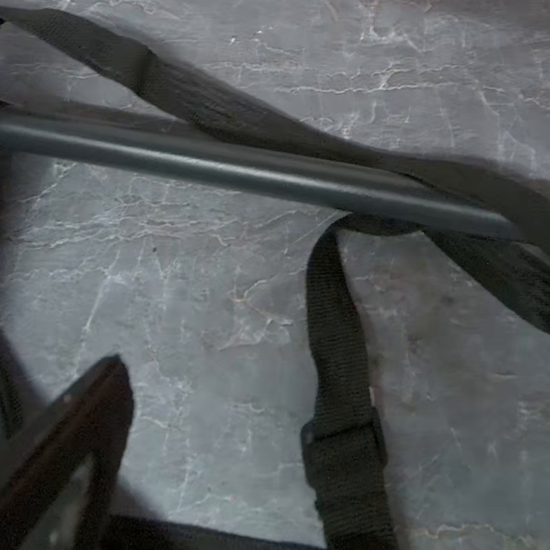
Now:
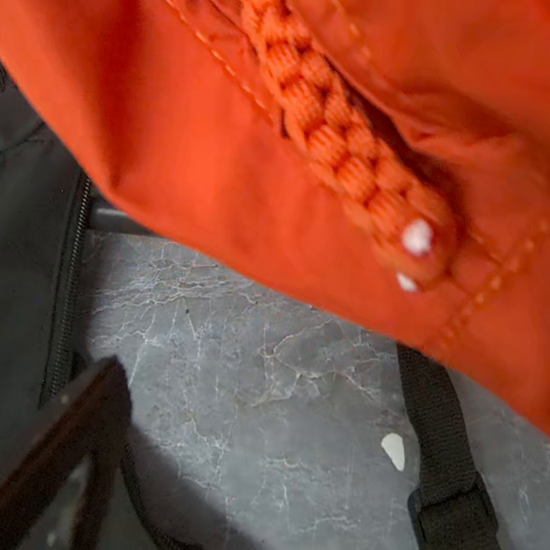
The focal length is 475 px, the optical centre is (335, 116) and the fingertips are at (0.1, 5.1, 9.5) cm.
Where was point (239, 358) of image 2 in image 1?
[207, 300]
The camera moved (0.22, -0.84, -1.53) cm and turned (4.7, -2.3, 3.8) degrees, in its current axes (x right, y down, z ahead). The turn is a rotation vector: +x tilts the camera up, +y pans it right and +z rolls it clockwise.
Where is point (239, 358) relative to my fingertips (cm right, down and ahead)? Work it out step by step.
Same point in image 1: (207, 300)
Lens distortion: small
Without the rotation = (207, 300) rotated by (-4.7, 2.3, -3.8) degrees = (237, 352)
Parallax in y = 352 - 358 = -6 px, too small to triangulate
Estimated depth ≈ 22.1 cm
Right of the camera ≈ -4.5 cm
Down from the camera ≈ 10.5 cm
Offset = (right, down, depth) - fingertips = (-4.5, 10.5, 22.1) - (0.1, 5.1, 9.5) = (-4.6, 5.4, 12.6) cm
Would closing now pinch that exact spot? no
